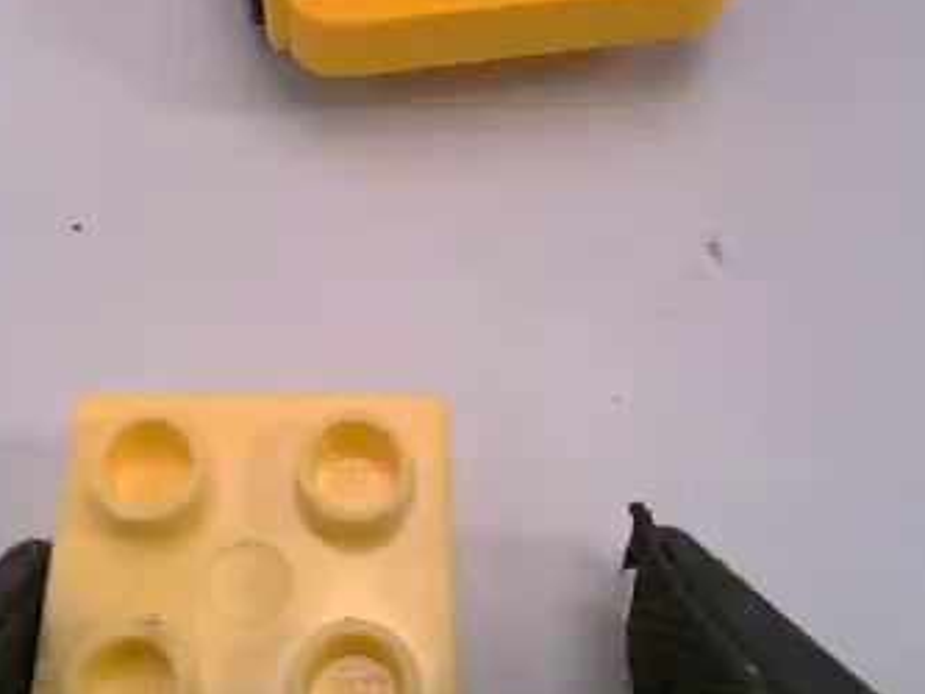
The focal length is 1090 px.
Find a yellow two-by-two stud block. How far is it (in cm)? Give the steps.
Location: (251, 623)
Edges: (43, 624), (454, 624)
Apparent span = 454 - 43 = 411 px
Real span: about 3.1 cm
Depth = focal length * real span / apparent span = 1090 * 3.1 / 411 = 8.2 cm
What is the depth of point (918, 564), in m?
0.102
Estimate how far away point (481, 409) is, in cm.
11.1
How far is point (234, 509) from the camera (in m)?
0.084
